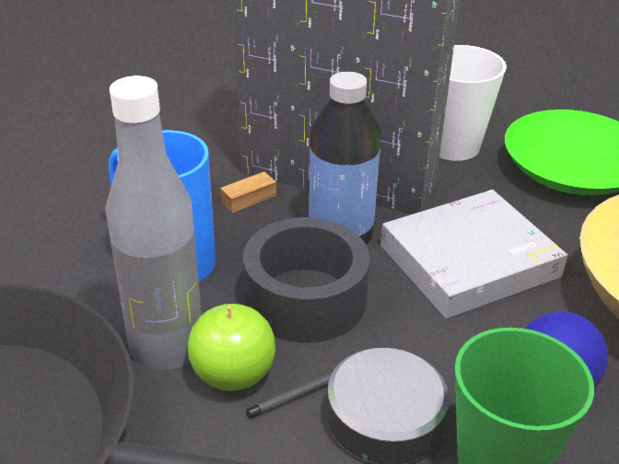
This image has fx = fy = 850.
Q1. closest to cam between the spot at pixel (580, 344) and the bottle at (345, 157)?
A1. The spot at pixel (580, 344) and the bottle at (345, 157) differ in depth, and the closer of them is the spot at pixel (580, 344).

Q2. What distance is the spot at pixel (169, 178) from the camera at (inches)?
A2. From the lens, the spot at pixel (169, 178) is about 22.3 inches away.

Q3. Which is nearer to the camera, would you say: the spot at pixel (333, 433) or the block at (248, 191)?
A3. Between the spot at pixel (333, 433) and the block at (248, 191), the one more in the foreground is the spot at pixel (333, 433).

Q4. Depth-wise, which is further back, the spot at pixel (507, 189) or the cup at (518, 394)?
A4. Comparing the cup at (518, 394) and the spot at pixel (507, 189), the more distant object is the spot at pixel (507, 189).

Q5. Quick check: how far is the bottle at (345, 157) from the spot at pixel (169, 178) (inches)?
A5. The estimated distance from the spot at pixel (169, 178) to the bottle at (345, 157) is 7.4 inches.

